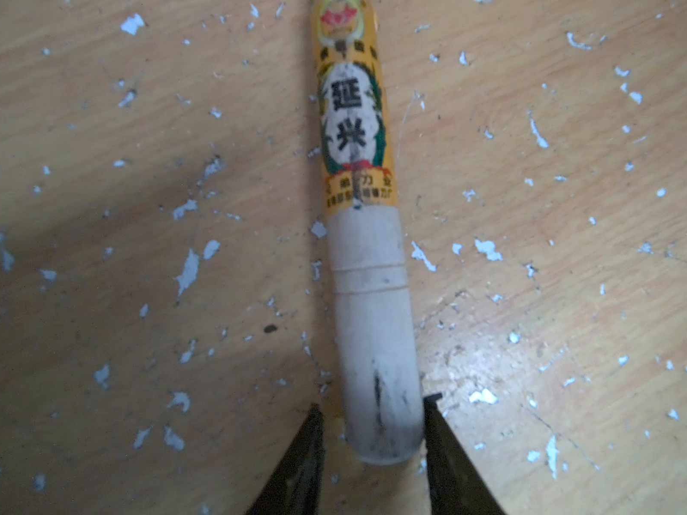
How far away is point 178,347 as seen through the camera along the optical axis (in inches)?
3.98

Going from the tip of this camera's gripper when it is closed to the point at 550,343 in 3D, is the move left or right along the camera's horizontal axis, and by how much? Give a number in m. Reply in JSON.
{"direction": "right", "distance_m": 0.067}

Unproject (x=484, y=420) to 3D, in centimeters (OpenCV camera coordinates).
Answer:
(5.0, 5.4, 9.8)

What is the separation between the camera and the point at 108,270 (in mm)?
103

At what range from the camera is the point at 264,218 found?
0.102 meters

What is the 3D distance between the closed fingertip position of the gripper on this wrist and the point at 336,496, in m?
0.027

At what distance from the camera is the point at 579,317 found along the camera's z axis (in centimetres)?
9.9

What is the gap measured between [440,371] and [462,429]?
0.021 metres

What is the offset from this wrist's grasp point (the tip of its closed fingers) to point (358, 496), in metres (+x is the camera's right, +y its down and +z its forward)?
(-0.004, 0.025, 0.003)

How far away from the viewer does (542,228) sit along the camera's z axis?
0.330 ft

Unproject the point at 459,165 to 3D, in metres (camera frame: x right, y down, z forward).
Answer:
(0.042, -0.031, 0.102)

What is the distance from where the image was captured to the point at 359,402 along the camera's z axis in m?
0.081

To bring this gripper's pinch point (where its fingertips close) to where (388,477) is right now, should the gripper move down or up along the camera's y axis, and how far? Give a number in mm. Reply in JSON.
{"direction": "down", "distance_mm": 19}

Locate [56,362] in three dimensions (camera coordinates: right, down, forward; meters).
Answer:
(-0.092, 0.032, 0.102)

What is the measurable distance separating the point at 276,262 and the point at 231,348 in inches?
1.22

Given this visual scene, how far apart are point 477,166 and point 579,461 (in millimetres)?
108

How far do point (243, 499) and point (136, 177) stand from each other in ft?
0.351

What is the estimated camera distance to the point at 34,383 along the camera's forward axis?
0.102m

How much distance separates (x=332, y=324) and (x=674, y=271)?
0.131 m

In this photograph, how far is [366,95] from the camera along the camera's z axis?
0.084 metres

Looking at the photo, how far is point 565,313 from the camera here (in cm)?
9.9

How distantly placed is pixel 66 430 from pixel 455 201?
148 millimetres
